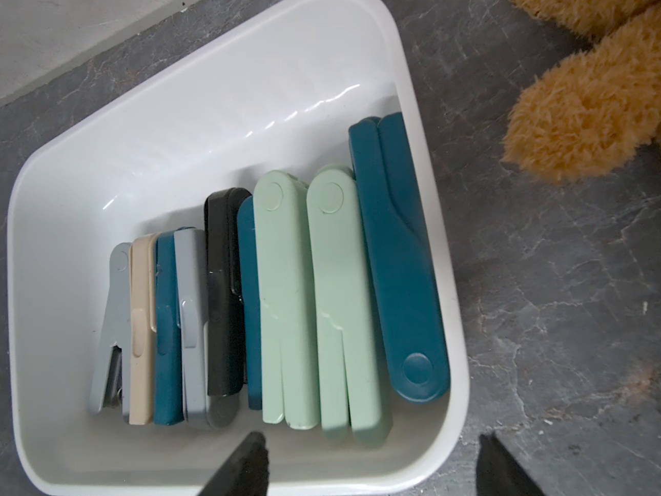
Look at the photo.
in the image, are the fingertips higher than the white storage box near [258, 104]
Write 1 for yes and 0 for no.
0
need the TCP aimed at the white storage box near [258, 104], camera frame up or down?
up
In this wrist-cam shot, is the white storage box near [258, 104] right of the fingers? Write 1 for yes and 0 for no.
0
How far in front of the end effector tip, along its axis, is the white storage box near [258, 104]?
0.21 m
